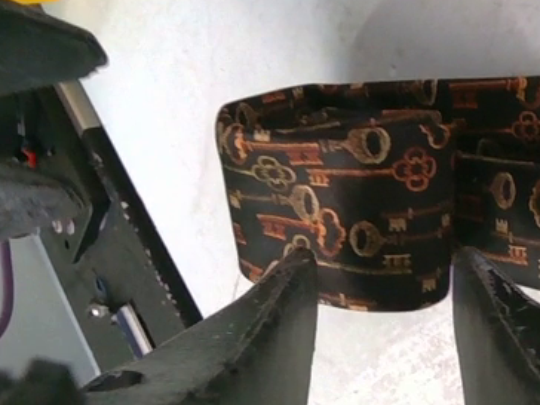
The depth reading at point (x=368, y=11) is 19.1cm.
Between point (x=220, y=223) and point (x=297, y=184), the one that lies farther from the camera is point (x=220, y=223).
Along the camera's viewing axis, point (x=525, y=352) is 7.9cm out.
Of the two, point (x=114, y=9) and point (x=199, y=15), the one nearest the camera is point (x=199, y=15).
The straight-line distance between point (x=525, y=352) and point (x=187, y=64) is 22.3cm.
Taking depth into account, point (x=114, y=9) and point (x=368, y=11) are 16.5cm apart.
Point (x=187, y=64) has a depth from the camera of 27.8cm.
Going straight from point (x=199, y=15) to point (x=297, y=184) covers 13.0cm.
